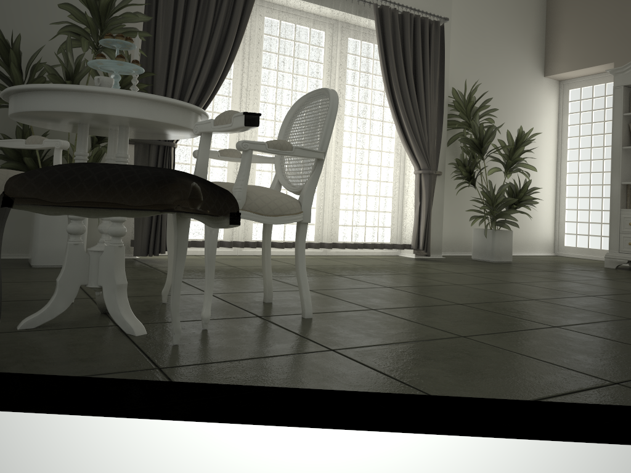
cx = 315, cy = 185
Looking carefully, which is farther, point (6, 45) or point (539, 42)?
point (539, 42)

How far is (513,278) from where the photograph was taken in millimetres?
4436

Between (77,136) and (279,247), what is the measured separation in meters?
3.15

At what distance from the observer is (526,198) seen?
6047 millimetres

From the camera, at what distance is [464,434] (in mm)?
1436

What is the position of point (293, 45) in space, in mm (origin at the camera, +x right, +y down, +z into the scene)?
(-213, -1327, 5160)

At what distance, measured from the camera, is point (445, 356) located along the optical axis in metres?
1.84

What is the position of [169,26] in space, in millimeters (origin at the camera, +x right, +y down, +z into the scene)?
(-1179, -1281, 4382)

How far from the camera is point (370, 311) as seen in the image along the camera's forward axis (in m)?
2.59

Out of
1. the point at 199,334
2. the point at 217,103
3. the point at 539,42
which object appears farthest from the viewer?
the point at 539,42

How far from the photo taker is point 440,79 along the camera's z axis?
598 cm

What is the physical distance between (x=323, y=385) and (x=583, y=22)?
7228 millimetres

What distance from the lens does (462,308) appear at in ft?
9.29

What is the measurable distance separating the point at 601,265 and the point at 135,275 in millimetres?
5256

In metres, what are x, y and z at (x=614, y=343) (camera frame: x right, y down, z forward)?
(1.19, 0.63, 2.18)

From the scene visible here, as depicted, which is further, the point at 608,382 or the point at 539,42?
the point at 539,42

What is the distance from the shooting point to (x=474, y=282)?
396 cm

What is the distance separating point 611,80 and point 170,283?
6.77 metres

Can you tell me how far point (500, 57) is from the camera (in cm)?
718

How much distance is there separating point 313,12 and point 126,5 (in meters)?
2.13

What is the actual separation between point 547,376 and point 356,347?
0.61m

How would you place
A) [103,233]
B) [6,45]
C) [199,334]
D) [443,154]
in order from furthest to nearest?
[443,154]
[6,45]
[103,233]
[199,334]

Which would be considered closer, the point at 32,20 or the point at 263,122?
the point at 32,20
